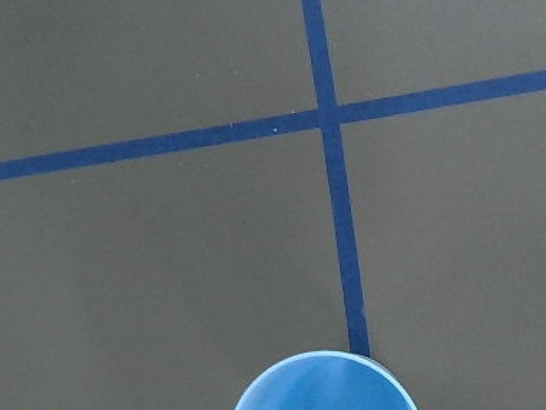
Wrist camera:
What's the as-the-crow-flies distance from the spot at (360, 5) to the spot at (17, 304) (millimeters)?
244 mm

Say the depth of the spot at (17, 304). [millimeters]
373 mm

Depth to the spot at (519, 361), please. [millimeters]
313 mm

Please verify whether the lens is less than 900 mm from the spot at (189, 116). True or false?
true

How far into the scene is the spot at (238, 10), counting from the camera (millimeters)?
364 mm

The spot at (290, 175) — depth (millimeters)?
348 mm

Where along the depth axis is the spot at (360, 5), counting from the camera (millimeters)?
350 mm

